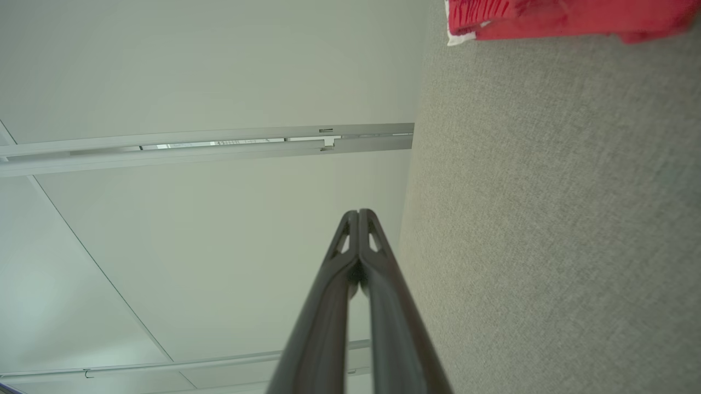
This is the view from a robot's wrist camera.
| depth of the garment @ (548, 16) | 4.8 inches. |
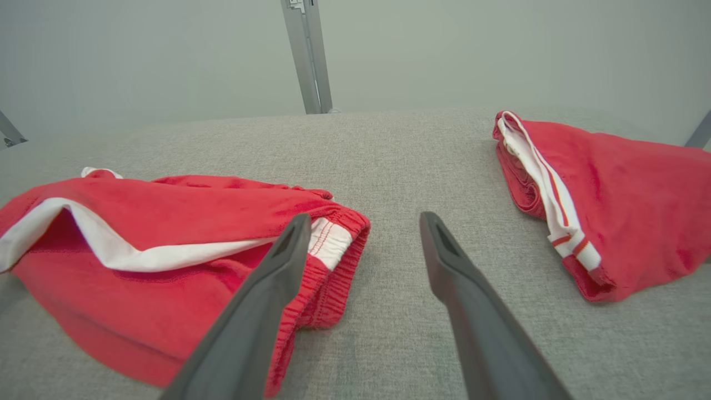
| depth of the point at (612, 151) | 8.8 inches. |
